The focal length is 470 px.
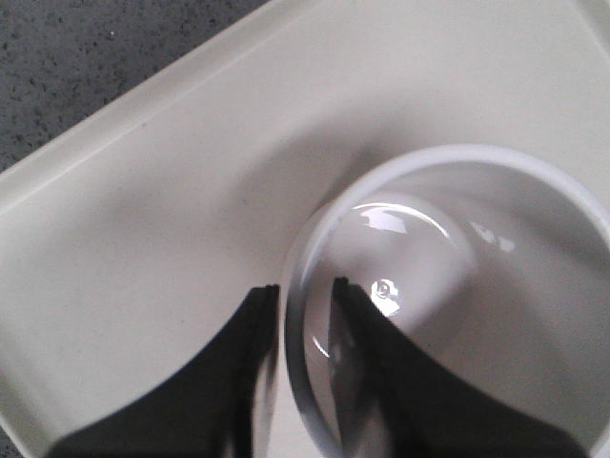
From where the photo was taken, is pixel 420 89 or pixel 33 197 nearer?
pixel 33 197

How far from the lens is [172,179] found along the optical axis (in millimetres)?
195

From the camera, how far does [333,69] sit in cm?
20.5

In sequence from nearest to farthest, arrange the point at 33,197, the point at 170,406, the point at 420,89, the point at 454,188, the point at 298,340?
1. the point at 170,406
2. the point at 298,340
3. the point at 454,188
4. the point at 33,197
5. the point at 420,89

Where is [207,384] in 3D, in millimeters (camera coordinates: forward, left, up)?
(73, 15, -27)

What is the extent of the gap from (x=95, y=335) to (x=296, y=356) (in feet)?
0.368

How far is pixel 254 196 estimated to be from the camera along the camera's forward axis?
0.199 meters

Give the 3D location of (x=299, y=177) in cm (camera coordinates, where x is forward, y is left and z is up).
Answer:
(20.1, 0.3, 1.3)

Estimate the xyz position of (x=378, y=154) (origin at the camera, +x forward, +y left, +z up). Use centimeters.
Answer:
(20.6, -3.2, 2.4)

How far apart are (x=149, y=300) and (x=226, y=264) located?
0.034 m

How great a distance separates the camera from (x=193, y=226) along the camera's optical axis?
0.195 m

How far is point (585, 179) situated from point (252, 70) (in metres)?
0.159

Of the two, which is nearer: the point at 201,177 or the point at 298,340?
the point at 298,340

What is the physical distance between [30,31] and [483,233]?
19.8 centimetres

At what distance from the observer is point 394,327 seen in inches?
3.74

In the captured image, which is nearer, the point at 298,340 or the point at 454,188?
the point at 298,340

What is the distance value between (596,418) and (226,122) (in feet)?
0.536

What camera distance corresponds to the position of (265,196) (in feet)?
0.654

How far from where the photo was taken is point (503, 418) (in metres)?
0.064

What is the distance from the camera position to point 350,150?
205mm

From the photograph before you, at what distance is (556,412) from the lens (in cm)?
14.3

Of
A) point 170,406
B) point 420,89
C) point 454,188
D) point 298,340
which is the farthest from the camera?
point 420,89

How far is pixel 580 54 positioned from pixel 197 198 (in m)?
0.187
